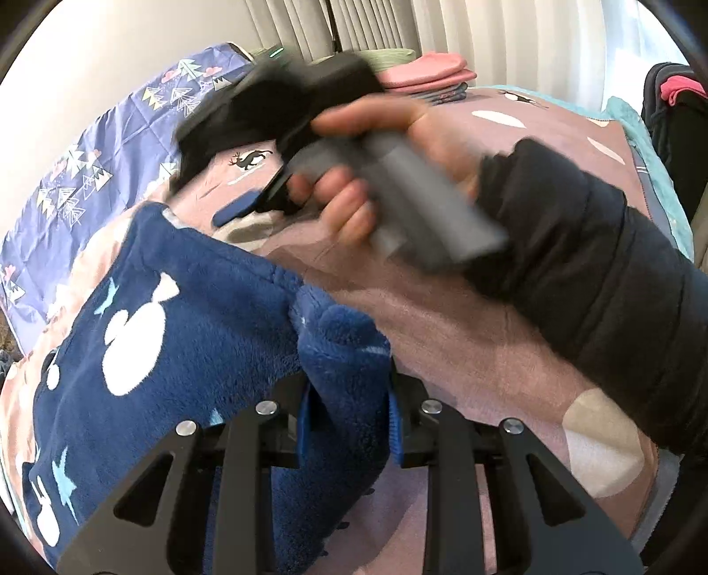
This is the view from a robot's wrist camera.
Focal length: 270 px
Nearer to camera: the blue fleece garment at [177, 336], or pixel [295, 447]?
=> Pixel [295, 447]
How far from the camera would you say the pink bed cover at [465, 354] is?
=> 13.2 centimetres
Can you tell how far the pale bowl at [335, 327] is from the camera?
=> Pale bowl not visible
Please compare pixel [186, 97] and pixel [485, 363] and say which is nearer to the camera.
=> Pixel [485, 363]
